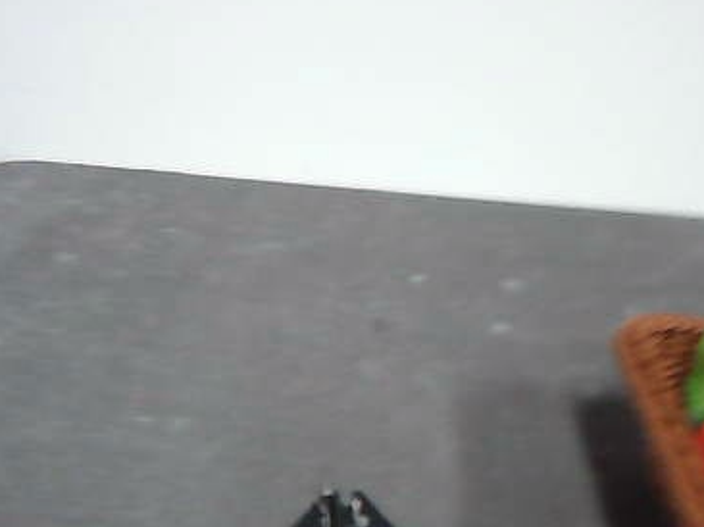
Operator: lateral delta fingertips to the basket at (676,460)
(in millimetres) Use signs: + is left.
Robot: -115
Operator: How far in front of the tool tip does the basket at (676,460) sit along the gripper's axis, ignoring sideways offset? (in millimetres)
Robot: 156
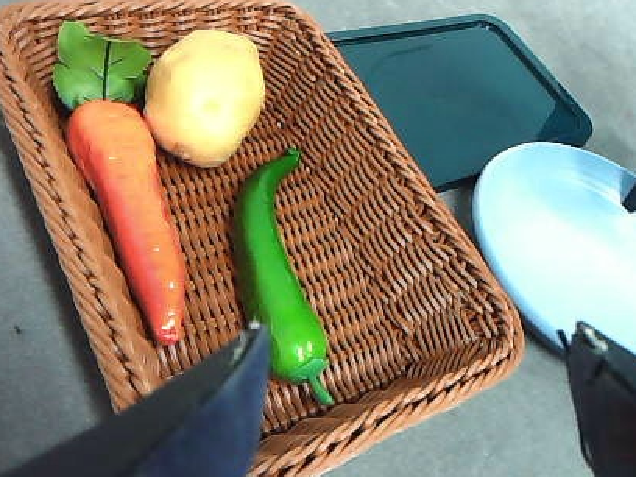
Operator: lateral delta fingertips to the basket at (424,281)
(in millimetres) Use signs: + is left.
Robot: -3
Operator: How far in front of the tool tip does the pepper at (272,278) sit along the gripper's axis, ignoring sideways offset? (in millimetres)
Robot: 204
